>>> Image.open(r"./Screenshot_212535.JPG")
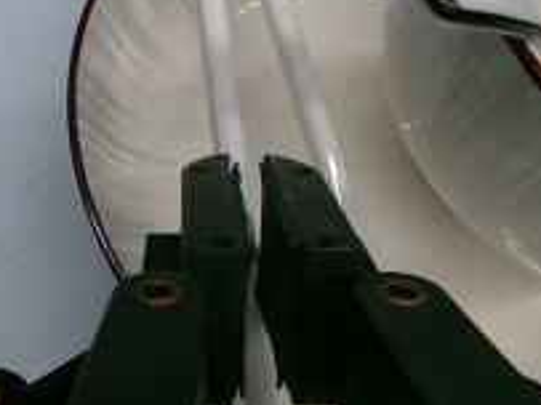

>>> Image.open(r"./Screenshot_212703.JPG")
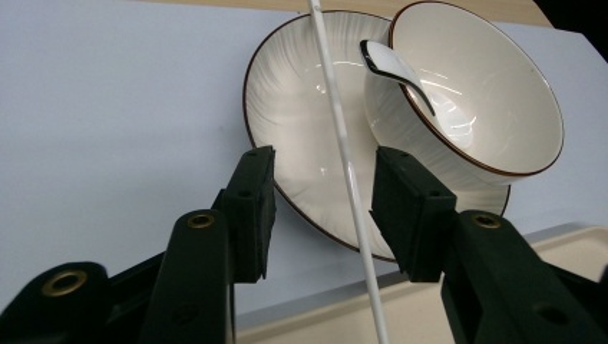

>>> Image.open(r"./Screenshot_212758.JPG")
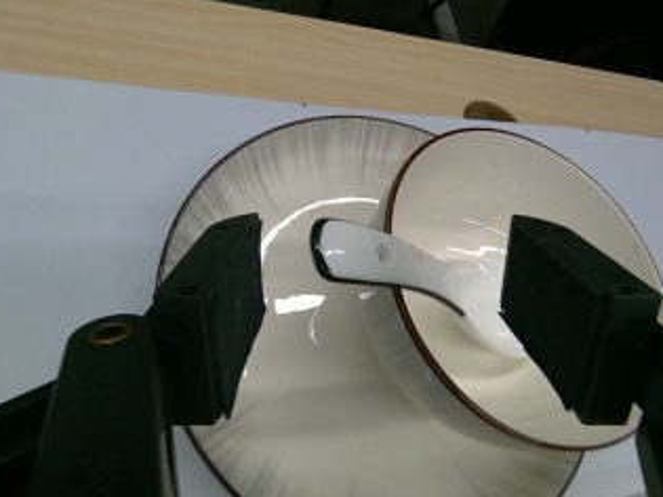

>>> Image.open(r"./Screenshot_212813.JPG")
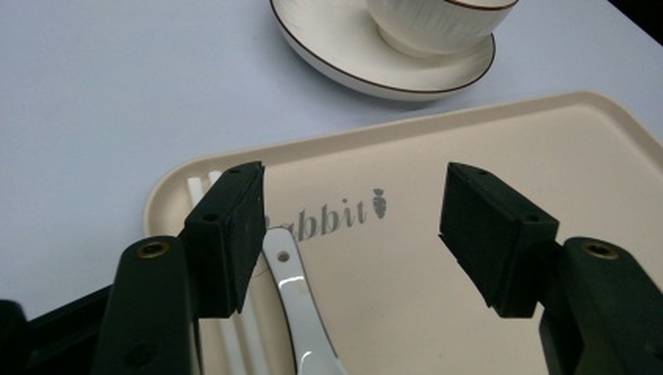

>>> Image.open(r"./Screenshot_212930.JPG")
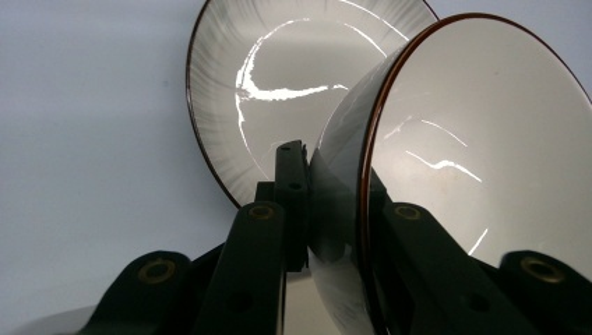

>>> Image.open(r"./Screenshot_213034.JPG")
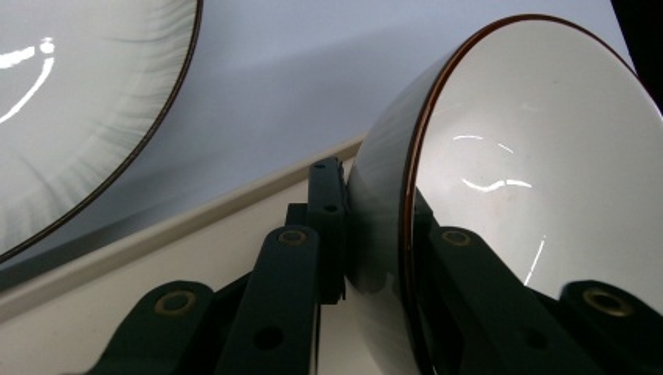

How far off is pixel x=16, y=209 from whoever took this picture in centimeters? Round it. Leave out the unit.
9

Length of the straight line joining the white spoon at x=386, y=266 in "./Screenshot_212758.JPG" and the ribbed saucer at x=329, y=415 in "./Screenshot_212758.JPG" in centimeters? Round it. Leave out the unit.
8

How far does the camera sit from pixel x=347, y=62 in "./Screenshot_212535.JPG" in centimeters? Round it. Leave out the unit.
18

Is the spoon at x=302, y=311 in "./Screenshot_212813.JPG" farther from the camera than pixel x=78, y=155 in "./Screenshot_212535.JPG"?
Yes.

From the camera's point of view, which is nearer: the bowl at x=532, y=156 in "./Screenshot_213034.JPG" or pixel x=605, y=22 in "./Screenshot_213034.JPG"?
bowl at x=532, y=156 in "./Screenshot_213034.JPG"

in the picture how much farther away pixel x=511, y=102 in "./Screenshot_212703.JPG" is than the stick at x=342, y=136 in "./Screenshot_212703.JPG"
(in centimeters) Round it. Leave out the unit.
3

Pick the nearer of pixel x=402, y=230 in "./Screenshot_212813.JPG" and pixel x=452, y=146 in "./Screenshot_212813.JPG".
pixel x=402, y=230 in "./Screenshot_212813.JPG"

